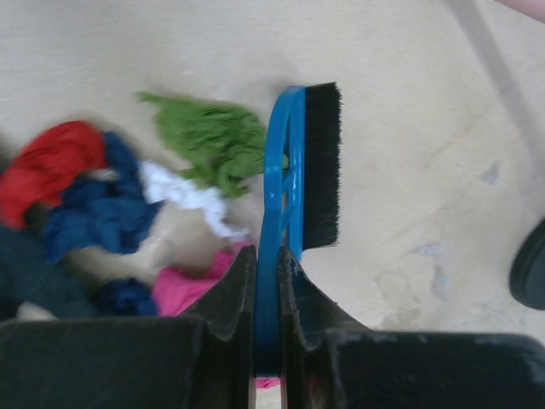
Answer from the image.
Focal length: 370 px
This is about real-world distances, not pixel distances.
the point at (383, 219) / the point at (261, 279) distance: 164 millimeters
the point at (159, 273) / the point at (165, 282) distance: 8 millimeters
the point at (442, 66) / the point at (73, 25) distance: 195 millimeters
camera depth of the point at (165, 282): 205 millimeters
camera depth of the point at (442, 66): 218 millimeters
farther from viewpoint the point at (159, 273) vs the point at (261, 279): the point at (159, 273)
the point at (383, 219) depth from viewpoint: 252 millimeters
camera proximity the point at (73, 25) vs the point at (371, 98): the point at (73, 25)
